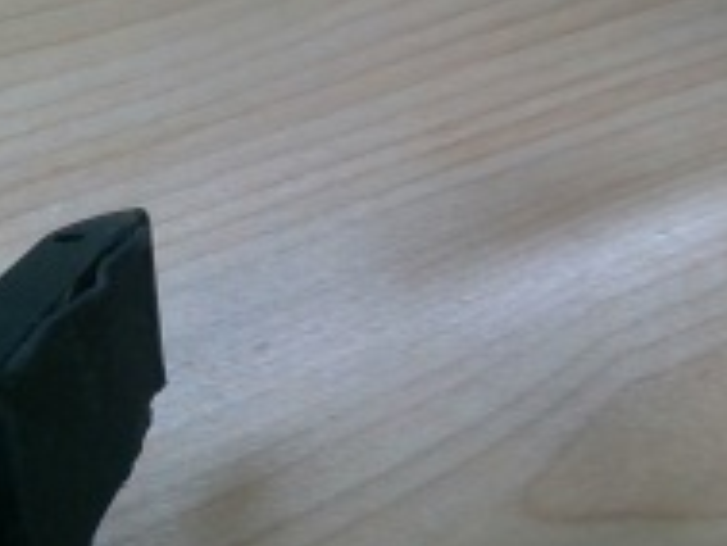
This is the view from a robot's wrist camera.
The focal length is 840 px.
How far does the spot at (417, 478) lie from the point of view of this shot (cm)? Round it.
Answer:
12 cm
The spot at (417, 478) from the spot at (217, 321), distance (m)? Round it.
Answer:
0.04 m
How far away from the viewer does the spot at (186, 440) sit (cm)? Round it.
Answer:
13 cm
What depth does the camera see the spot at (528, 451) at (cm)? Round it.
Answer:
12 cm
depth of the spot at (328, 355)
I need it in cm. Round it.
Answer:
13 cm
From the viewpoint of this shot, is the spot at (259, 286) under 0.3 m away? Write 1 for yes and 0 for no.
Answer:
1
